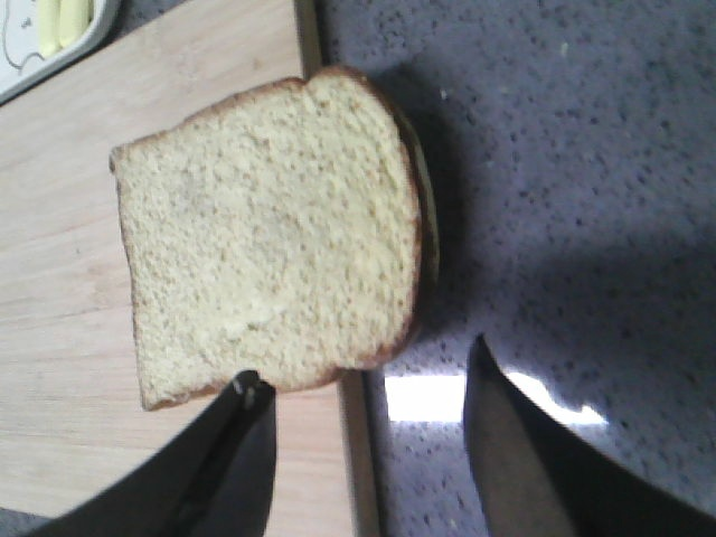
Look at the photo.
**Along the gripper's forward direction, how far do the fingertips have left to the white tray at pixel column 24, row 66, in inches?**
10.7 in.

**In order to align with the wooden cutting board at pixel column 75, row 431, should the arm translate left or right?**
Going by the photo, left.

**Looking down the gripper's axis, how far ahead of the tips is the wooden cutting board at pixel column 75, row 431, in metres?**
It's 0.143 m.

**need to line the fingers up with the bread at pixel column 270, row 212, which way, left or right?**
Left!

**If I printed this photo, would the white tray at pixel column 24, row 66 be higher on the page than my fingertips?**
Yes.

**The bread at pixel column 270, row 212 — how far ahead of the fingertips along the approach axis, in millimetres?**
Something like 99 mm.

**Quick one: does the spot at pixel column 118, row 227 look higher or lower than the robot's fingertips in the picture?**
In the picture, the spot at pixel column 118, row 227 appears higher than the robot's fingertips.

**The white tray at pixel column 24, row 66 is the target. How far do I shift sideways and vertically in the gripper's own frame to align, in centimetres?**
It's 21.4 cm left and 6.0 cm up.

